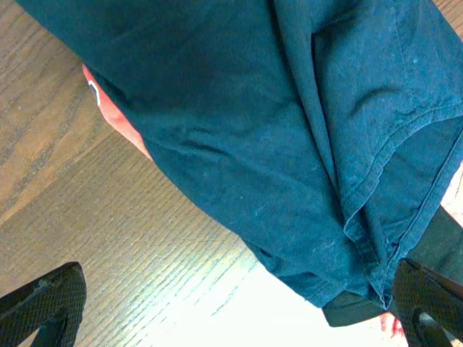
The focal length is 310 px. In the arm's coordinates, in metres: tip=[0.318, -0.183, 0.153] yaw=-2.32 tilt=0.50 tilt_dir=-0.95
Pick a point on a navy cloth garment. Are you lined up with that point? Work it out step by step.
Navy cloth garment: at (307, 105)
Going straight down, the gripper lands at: (215, 227)
Offset right in the image ≈ 0.060 m
Offset up in the image ≈ 0.088 m
Image right, in the arm's axes = (cos(yaw), sin(yaw)) = (cos(-2.32), sin(-2.32)) = (-0.681, -0.732)
Image up, in the arm's axes = (-sin(yaw), cos(yaw)) = (0.732, -0.681)
Move = offset right × image right + offset up × image up = 0.060 × (-0.681, -0.732) + 0.088 × (0.732, -0.681) = (0.024, -0.104) m
Goal = tip + move = (0.318, -0.183) + (0.024, -0.104) = (0.342, -0.287) m
Length of the move = √(0.024² + (-0.104)²) = 0.107 m
Lined up (within 0.02 m)? 0.107 ≥ 0.02, so no
